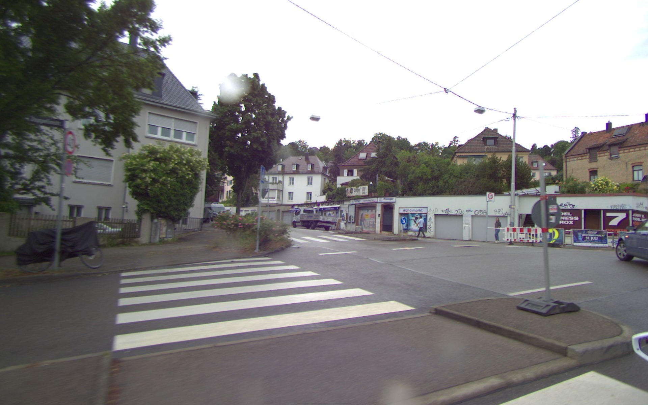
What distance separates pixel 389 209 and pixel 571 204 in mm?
14783

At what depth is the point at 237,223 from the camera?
528 inches

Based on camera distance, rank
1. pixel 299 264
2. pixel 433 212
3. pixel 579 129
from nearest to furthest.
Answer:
pixel 299 264
pixel 433 212
pixel 579 129

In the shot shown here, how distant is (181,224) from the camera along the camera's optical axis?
21.9 m

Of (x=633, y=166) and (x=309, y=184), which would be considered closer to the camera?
(x=633, y=166)

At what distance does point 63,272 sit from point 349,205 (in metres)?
29.5

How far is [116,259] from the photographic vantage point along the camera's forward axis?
9.94 meters

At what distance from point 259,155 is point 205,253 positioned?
1942cm

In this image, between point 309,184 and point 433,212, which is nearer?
point 433,212

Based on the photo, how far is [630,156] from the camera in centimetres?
4135

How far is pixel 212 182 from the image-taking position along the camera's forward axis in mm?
38947

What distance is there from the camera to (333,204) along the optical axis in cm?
3848

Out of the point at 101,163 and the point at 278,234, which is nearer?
the point at 278,234

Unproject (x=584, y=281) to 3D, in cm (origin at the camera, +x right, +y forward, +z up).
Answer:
(520, 671, -150)

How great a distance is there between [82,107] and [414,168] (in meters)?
29.8

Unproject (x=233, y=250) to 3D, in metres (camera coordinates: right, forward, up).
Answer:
(-3.30, 11.79, -1.56)

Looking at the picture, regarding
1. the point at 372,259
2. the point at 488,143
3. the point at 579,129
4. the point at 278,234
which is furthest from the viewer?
the point at 579,129

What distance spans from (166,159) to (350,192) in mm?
22746

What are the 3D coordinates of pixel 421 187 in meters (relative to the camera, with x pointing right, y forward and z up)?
(9.71, 34.20, 1.76)

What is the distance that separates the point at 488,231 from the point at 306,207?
1884 cm

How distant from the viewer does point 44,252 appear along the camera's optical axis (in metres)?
8.04

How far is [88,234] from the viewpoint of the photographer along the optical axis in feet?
27.7

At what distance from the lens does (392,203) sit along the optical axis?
102 ft
